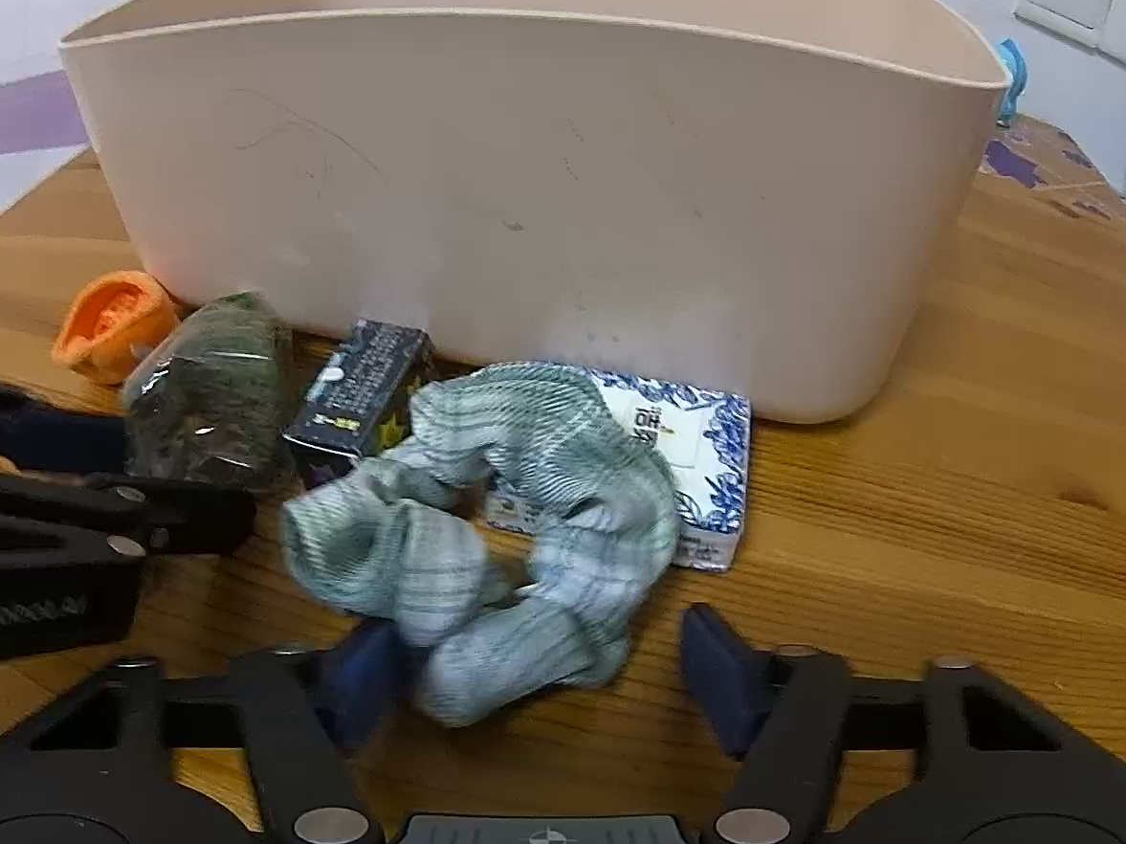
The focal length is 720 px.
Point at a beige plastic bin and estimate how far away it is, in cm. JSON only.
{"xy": [644, 150], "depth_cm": 14.2}
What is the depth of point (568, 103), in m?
0.14
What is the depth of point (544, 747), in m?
0.15
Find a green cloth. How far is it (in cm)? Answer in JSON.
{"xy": [372, 544], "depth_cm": 12.8}
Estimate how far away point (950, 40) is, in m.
0.18
